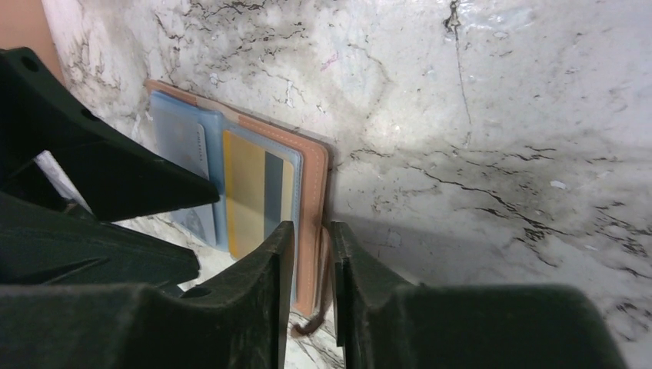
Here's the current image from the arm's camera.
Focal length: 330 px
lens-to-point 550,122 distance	93 millimeters
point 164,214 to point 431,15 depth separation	192 millimeters
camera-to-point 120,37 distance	240 millimeters
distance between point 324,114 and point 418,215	57 millimeters
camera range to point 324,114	143 millimeters
